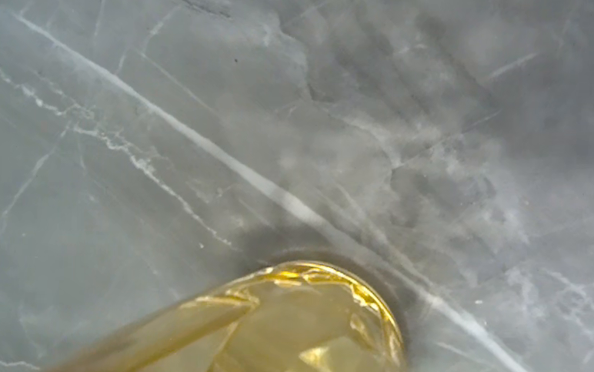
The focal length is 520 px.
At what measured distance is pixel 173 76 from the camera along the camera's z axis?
16.4 centimetres

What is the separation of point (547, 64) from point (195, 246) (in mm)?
116

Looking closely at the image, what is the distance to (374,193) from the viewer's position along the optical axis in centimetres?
15.1

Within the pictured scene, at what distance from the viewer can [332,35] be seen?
0.149 m

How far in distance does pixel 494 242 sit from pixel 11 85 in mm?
151

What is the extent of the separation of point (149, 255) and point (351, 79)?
0.269ft

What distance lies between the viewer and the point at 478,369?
0.489ft

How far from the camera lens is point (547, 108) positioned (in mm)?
134

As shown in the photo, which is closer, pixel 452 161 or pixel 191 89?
pixel 452 161

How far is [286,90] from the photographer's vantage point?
0.508 ft

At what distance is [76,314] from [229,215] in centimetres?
6.2

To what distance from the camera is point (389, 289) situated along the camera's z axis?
0.154 meters

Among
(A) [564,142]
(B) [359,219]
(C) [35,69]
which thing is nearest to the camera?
(A) [564,142]

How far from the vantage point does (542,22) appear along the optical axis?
13.1 centimetres

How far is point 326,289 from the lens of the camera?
6.26 inches

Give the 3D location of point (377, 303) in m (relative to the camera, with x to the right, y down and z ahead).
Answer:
(0.026, 0.033, 0.156)

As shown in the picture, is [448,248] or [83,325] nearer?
[448,248]

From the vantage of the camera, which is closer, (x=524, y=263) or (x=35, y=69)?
(x=524, y=263)

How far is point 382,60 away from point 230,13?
0.045m

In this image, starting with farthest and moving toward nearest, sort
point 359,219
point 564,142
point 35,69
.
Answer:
point 35,69, point 359,219, point 564,142

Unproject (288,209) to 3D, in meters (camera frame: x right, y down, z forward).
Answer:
(-0.001, 0.007, 0.160)

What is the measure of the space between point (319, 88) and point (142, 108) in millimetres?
54

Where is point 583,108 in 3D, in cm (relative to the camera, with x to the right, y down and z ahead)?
(7.9, -2.0, 13.1)
